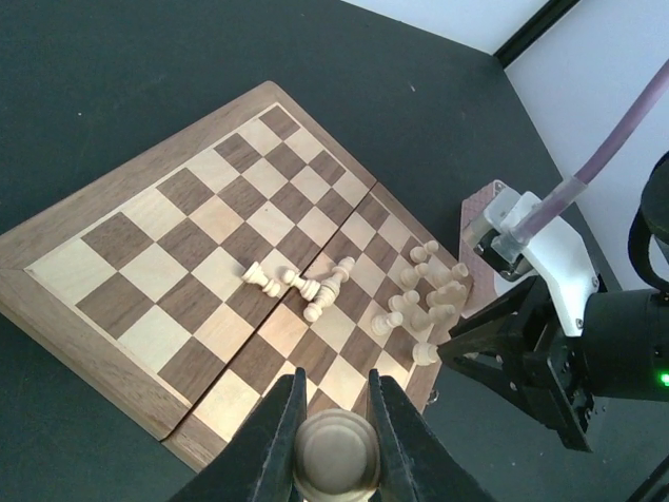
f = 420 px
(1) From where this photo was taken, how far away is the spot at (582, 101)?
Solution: Roughly 73.8 centimetres from the viewpoint.
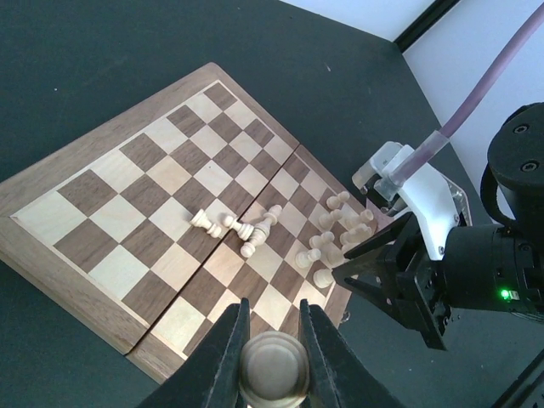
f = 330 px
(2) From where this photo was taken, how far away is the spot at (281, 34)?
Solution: Roughly 54.6 centimetres from the viewpoint.
